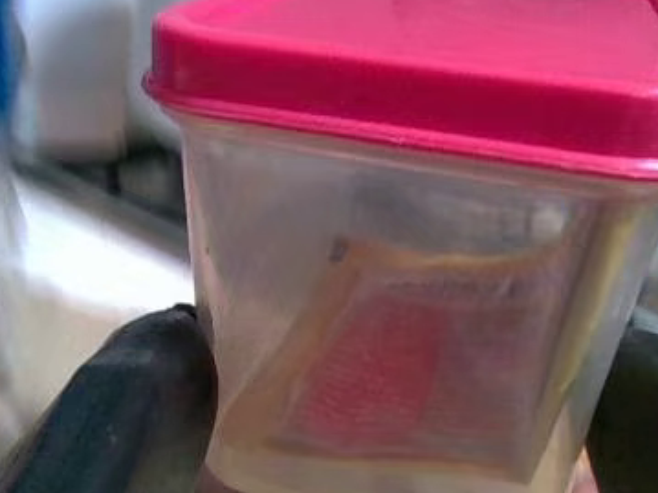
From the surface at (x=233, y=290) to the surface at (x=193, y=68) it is 3 cm.
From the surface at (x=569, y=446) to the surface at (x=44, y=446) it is 6 cm.
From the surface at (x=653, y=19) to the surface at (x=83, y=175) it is 46 cm.
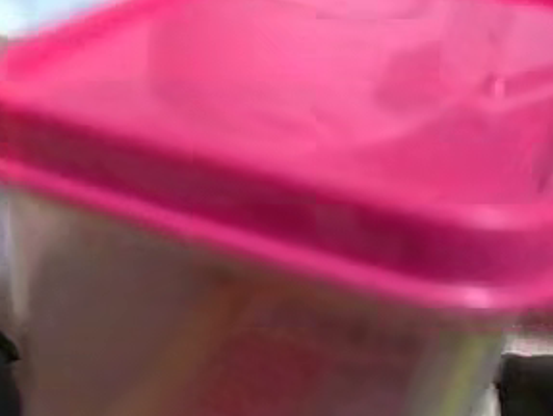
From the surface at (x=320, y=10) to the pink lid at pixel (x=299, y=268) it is 7 cm.
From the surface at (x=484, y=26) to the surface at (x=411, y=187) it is 7 cm.
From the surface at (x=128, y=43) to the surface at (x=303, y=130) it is 4 cm.
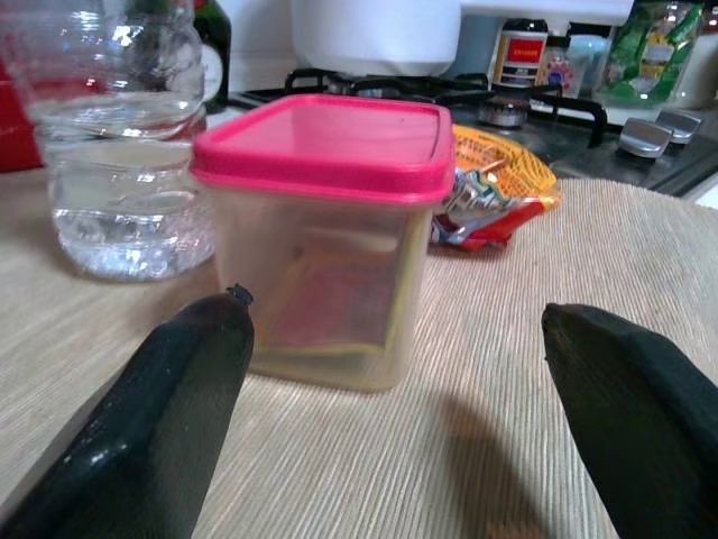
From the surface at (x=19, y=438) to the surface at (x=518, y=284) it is 17 cm.
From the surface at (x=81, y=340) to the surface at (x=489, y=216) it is 16 cm.
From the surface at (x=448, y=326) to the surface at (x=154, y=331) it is 11 cm.
